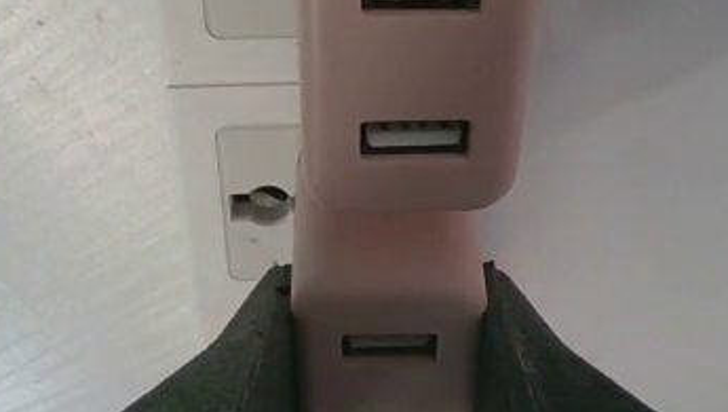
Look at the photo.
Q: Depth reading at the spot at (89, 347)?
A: Roughly 0.220 metres.
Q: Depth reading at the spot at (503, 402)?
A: Roughly 0.102 metres.
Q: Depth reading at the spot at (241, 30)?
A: Roughly 0.141 metres.
